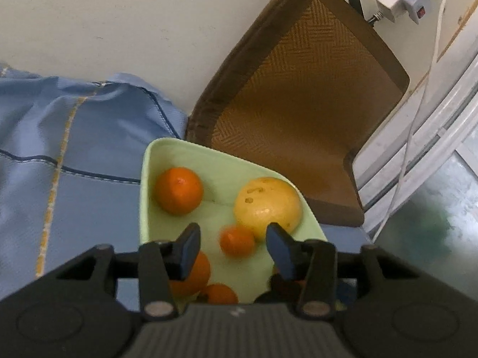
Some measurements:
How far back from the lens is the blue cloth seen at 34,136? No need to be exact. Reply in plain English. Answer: The blue cloth seen at 34,136 sits 0.19 m from the camera.
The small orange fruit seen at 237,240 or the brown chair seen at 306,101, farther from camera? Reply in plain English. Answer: Checking the small orange fruit seen at 237,240 against the brown chair seen at 306,101, the farther from the camera turns out to be the brown chair.
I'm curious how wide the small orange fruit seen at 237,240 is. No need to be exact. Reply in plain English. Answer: The small orange fruit seen at 237,240 measures 0.03 m across.
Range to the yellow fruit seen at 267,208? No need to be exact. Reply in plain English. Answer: The z-distance from the camera to the yellow fruit seen at 267,208 is 0.23 m.
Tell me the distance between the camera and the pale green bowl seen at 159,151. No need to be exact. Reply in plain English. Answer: The image puts the pale green bowl seen at 159,151 at a depth of 0.21 m.
